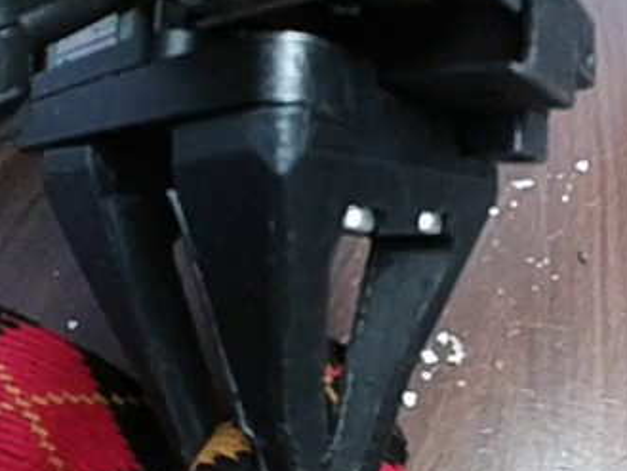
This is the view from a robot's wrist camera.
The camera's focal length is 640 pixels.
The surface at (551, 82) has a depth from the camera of 8.4 centimetres.
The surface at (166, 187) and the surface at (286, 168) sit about 4.3 centimetres from each other.
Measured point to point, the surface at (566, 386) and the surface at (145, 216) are 12.5 centimetres apart.
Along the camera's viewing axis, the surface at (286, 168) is 7.4 centimetres out.
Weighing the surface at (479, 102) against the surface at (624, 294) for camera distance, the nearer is the surface at (479, 102).
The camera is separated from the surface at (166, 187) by 11.0 centimetres.
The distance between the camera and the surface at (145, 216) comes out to 10.7 centimetres.
